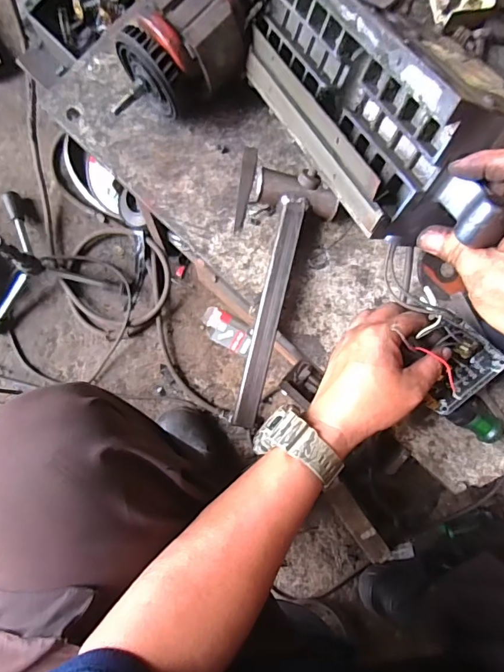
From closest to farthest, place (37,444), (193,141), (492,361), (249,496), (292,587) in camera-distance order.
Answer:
(37,444)
(249,496)
(492,361)
(193,141)
(292,587)

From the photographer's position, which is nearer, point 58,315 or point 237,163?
point 237,163

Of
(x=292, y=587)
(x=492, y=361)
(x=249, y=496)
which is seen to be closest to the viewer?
(x=249, y=496)

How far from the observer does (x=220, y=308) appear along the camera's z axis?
0.788 metres

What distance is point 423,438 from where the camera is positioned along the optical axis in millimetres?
486

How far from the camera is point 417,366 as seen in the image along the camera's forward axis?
0.374m

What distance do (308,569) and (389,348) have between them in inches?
21.57

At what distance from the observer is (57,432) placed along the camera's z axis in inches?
11.24

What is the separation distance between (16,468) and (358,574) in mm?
664

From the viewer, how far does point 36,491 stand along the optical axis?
0.905 feet

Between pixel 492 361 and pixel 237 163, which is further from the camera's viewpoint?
pixel 237 163

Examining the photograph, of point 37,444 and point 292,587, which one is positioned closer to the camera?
point 37,444

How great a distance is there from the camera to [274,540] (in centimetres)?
31.5

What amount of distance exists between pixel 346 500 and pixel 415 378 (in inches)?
16.20

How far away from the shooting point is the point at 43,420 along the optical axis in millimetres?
291

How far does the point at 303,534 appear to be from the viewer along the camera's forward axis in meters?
0.746

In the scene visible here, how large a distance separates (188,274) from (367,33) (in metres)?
0.497

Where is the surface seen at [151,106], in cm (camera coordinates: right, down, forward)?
(-10.0, -22.6, 50.3)

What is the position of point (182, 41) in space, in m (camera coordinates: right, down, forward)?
(-0.059, -0.247, 0.434)

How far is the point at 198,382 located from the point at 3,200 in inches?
16.25

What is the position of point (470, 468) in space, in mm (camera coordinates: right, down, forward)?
(245, 150, 486)

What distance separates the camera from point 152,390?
75.6cm

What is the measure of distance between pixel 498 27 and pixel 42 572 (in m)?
0.679
